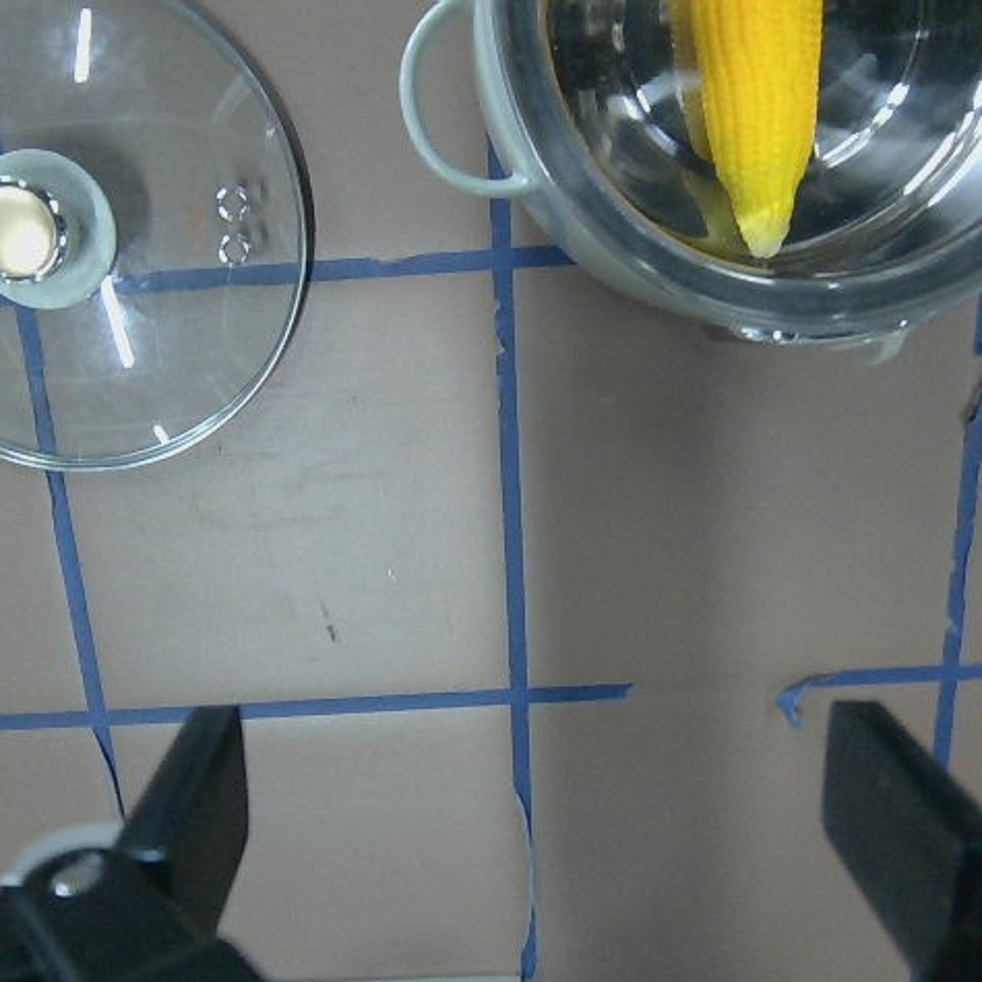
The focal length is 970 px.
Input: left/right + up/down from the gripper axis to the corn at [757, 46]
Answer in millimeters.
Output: right by 95 millimeters / up by 162 millimeters
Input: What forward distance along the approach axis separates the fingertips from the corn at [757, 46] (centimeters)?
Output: approx. 25.1 centimeters
